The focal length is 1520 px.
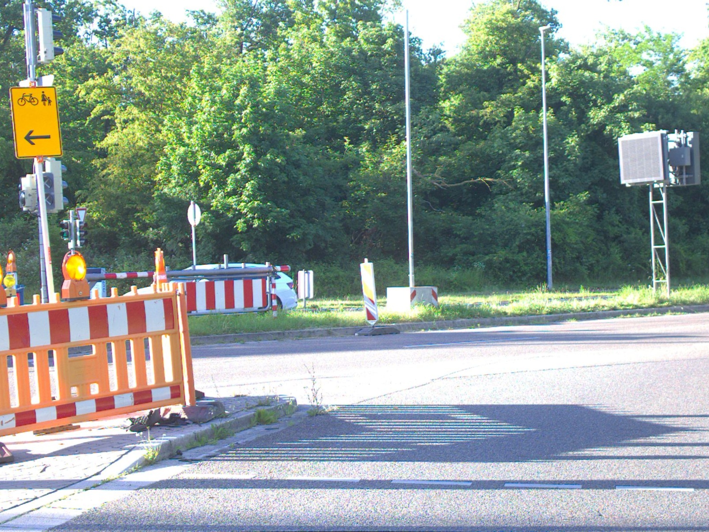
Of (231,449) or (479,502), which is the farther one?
(231,449)

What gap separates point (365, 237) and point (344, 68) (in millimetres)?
9758

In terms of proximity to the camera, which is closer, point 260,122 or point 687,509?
point 687,509

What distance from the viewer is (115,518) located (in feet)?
28.0

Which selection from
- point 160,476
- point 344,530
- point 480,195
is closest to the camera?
point 344,530

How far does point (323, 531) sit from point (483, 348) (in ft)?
47.1

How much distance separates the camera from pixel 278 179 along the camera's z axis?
55.1 meters

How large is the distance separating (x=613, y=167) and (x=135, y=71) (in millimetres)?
20444

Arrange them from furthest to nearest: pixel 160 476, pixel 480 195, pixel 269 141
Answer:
1. pixel 480 195
2. pixel 269 141
3. pixel 160 476

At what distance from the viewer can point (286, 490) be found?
9496mm

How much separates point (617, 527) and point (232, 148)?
4846 centimetres

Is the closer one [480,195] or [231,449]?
[231,449]

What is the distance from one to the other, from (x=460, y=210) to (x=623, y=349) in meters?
42.6

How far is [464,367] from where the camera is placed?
1896 centimetres

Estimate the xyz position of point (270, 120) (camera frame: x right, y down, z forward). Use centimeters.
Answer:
(-304, -528, 5534)

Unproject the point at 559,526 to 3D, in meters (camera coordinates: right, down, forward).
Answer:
(1.13, 1.43, 8.42)

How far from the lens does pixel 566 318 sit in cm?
3065

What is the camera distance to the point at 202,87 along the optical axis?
201 ft

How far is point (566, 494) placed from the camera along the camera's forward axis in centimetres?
938

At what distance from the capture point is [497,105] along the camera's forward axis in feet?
218

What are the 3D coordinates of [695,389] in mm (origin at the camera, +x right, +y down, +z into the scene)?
(3577, 1284, 15947)

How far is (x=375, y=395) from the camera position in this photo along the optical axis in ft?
50.2

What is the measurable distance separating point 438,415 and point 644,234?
5093 centimetres
